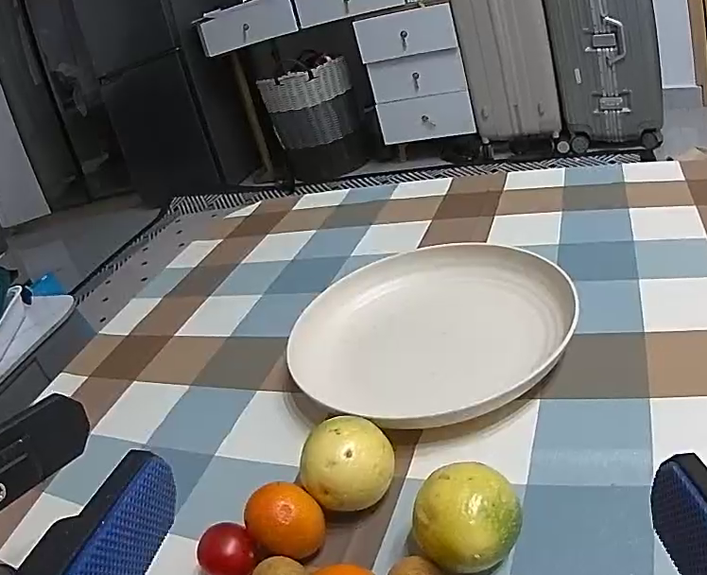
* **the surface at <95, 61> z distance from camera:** 2.79 m.
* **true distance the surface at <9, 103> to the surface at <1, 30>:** 0.54 m.
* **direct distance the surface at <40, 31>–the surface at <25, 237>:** 1.39 m.
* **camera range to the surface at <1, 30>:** 3.16 m.
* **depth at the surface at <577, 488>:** 0.28 m.
